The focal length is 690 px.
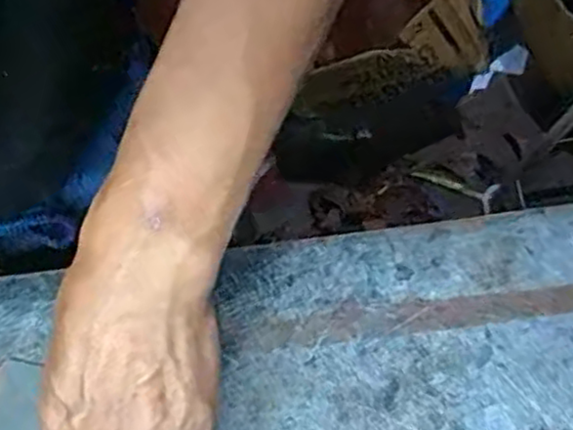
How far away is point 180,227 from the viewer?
26.6 cm

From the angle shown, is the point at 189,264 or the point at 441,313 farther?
the point at 441,313

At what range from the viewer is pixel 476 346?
372mm

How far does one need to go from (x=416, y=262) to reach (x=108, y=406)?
0.623 ft

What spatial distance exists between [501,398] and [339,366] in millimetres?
88

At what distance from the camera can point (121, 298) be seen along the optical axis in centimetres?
26.9

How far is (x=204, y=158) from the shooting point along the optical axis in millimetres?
265

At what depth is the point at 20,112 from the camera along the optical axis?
42.7 cm

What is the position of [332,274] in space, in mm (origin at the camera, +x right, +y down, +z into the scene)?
(26, 34, 389)

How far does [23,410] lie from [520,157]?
1208 millimetres

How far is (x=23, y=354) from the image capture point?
37.7 cm

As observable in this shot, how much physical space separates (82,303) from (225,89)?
100mm

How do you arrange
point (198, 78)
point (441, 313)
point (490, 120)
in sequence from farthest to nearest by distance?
point (490, 120)
point (441, 313)
point (198, 78)

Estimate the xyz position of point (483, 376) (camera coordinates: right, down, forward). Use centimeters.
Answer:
(10.6, 8.7, 36.6)

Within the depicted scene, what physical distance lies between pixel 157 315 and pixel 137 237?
0.107ft

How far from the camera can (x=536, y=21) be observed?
137.5cm

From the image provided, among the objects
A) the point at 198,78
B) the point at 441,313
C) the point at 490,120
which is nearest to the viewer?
the point at 198,78

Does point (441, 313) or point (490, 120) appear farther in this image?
point (490, 120)

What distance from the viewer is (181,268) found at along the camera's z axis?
10.62 inches

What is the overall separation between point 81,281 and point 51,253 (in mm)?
177

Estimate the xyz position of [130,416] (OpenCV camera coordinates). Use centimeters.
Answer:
(-6.5, 8.4, 28.0)

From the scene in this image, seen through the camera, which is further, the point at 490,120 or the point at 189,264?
the point at 490,120

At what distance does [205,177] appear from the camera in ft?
0.87
